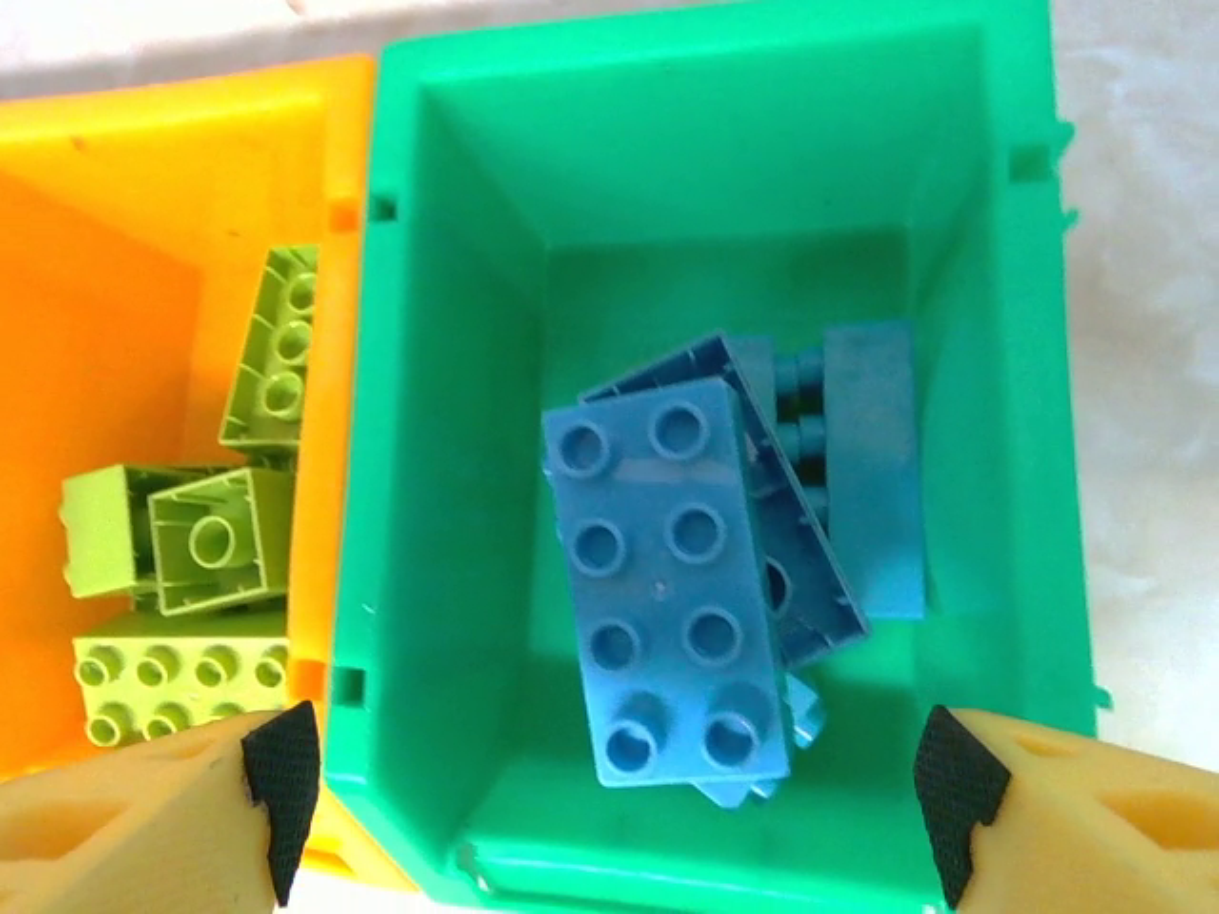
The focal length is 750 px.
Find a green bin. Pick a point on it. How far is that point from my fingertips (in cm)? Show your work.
Where the fingertips would meet: pixel (614, 748), depth ≈ 9.3 cm
Green bin: pixel (602, 191), depth ≈ 18.1 cm
Forward = object depth − fingertip depth = 18.1 − 9.3 = 8.8 cm
Right of the fingertips ≈ -0.2 cm
Down from the fingertips ≈ -10.2 cm
Distance = √(forward² + right² + down²) = √(8.8² + (-0.2)² + (-10.2)²) = 13.5 cm
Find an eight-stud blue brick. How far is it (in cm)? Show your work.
Location: (644, 467)
Opposite edges: (634, 394), (698, 779)
Size in the image = √((698 − 634)² + (779 − 394)²) = 390 px
Actual size ≈ 6.3 cm
Distance from the camera = focal length × actual size ÷ size in the image = 750 × 6.3 ÷ 390 = 12.1 cm
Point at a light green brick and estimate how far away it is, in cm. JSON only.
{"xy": [221, 528], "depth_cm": 19.3}
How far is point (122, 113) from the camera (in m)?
0.16
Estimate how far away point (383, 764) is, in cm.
13.3
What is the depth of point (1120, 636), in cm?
17.4
